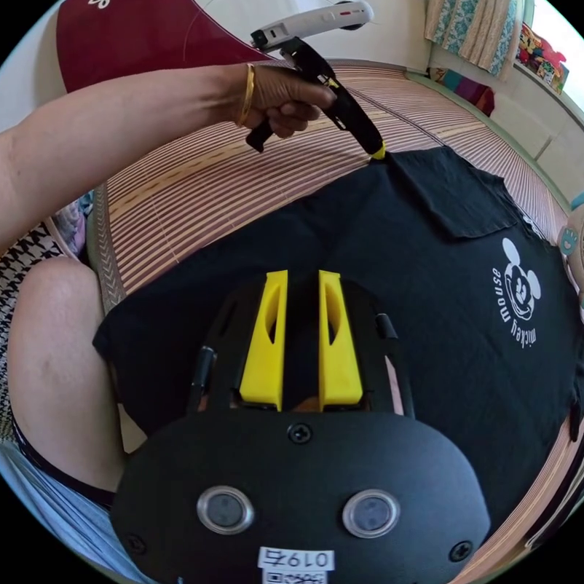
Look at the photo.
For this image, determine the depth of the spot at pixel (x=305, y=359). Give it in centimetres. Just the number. 24.5
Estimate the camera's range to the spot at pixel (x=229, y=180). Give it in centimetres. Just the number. 34.3
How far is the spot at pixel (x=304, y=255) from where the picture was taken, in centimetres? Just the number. 29.2
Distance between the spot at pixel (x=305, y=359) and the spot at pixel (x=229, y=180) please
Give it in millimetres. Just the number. 335
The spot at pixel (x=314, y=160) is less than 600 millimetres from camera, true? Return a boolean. True
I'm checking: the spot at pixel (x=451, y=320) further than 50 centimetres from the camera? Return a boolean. False
